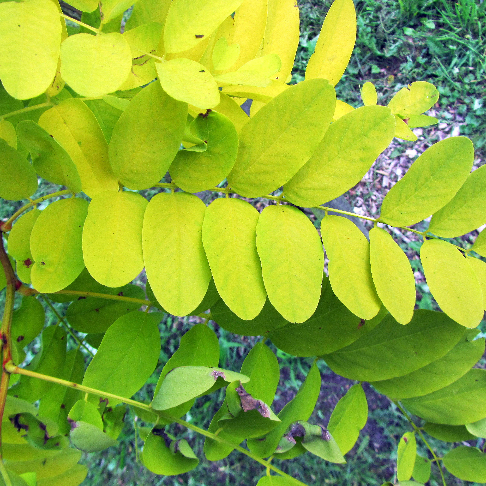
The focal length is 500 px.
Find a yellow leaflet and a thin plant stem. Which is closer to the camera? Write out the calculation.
Yellow leaflet: pixel (234, 254), depth ≈ 14.8 cm
Thin plant stem: pixel (65, 324), depth ≈ 20.2 cm
Comparison: 14.8 < 20.2
Closer to the camera: yellow leaflet
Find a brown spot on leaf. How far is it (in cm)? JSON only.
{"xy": [252, 403], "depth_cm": 14.6}
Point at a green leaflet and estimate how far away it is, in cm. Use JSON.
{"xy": [397, 347], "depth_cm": 17.4}
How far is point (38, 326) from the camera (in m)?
0.200
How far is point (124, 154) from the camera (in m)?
0.143
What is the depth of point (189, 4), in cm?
13.5
